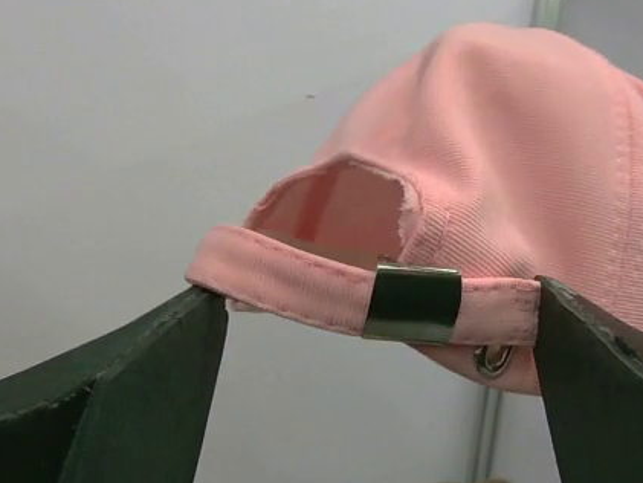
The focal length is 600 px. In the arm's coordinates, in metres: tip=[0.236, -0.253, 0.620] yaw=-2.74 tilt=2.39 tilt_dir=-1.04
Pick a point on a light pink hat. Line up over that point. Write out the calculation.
Light pink hat: pixel (507, 161)
Going straight down, the gripper lands at: (375, 291)
Gap right in the picture ≈ 0.031 m
Gap up in the picture ≈ 0.013 m
Picture right, in the arm's axes = (cos(yaw), sin(yaw)) = (cos(-2.74), sin(-2.74)) = (-0.920, -0.391)
Picture up, in the arm's axes = (-sin(yaw), cos(yaw)) = (0.391, -0.920)
Move = gap right * picture right + gap up * picture up = 0.031 * (-0.920, -0.391) + 0.013 * (0.391, -0.920) = (-0.023, -0.024) m
Goal = tip + move = (0.236, -0.253) + (-0.023, -0.024) = (0.213, -0.277) m
Length of the move = sqrt((-0.023)^2 + (-0.024)^2) = 0.033 m
Already lined up (within 0.02 m)? 0.033 >= 0.02, so no
